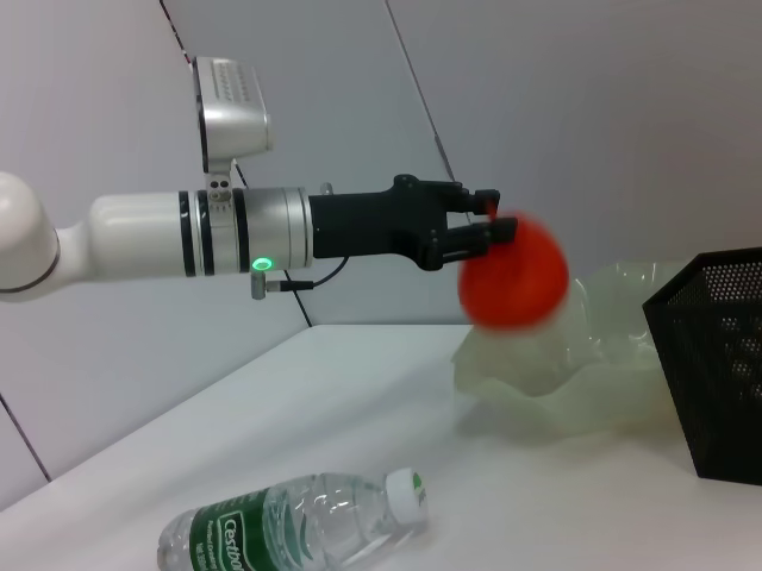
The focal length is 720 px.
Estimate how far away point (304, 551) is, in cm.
44.6
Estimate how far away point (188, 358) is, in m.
0.987
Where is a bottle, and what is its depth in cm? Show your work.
Pixel: (322, 522)
Opposite edges: (161, 532), (425, 516)
Size in the image = √((425 - 161)² + (532 - 516)²) = 264 px
True size ≈ 17.8 cm
Distance = focal length × true size / size in the image = 720 × 17.8 / 264 = 48.5 cm
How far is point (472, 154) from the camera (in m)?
0.700
